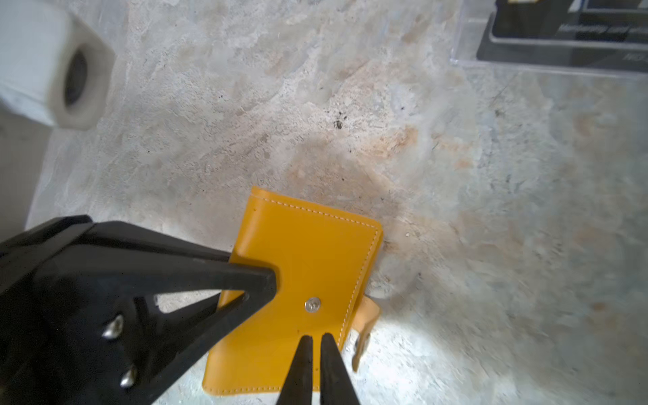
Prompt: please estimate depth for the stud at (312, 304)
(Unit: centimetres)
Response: Its depth is about 12.6 centimetres.

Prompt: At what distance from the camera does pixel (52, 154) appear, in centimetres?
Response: Close to 33.3 centimetres.

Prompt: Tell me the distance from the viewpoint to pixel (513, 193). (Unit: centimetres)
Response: Close to 12.0 centimetres.

